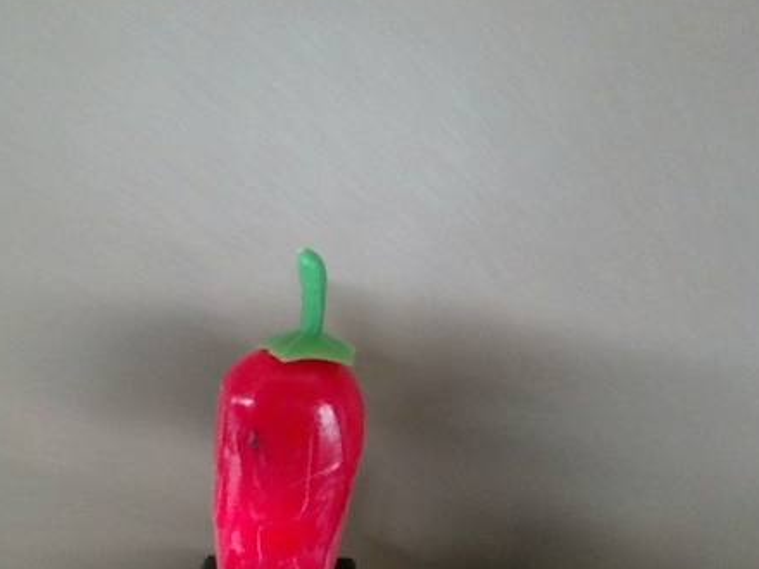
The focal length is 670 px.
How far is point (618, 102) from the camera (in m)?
0.155
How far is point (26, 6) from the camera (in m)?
0.162
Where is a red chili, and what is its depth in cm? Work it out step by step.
Pixel: (288, 442)
Opposite edges: (216, 499), (347, 502)
Apparent size = sqrt((347 - 216)^2 + (502 - 499)^2) = 131 px
True size: about 2.6 cm
Depth = focal length * true size / apparent size = 670 * 2.6 / 131 = 13.3 cm
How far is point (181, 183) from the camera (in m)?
0.165
